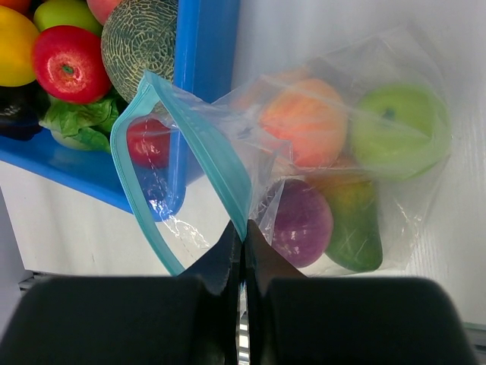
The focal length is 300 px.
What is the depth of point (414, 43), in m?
0.27
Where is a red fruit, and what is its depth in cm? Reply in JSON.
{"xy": [70, 71], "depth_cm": 29.6}
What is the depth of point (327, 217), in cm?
25.5
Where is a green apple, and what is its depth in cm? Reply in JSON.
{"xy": [400, 134], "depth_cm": 24.7}
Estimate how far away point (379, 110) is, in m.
0.26
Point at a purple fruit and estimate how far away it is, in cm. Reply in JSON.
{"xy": [302, 231], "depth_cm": 24.4}
